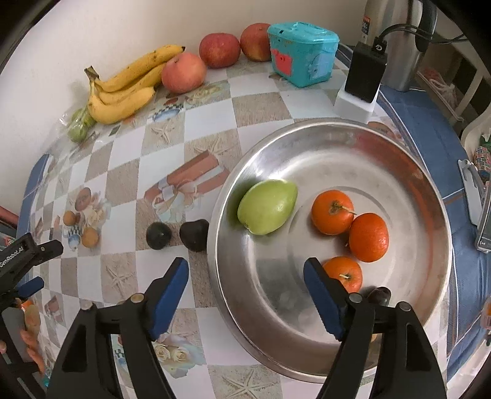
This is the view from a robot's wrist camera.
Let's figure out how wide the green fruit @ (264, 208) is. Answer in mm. Somewhere near 37 mm.
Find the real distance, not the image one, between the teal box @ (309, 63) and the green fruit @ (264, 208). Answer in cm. About 20.4 cm, straight-line.
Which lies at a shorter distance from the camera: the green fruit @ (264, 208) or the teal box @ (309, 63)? The green fruit, it seems.
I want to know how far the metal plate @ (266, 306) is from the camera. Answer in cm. 14.3 cm.
